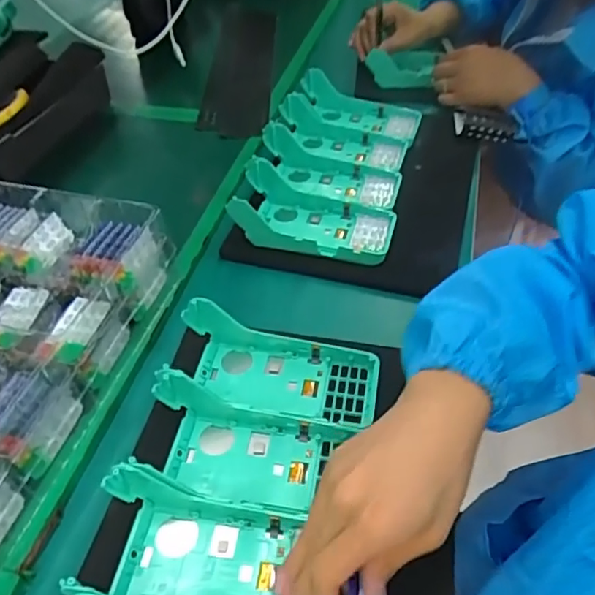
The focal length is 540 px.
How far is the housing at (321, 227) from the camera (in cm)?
58.7
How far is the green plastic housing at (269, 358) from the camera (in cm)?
44.9
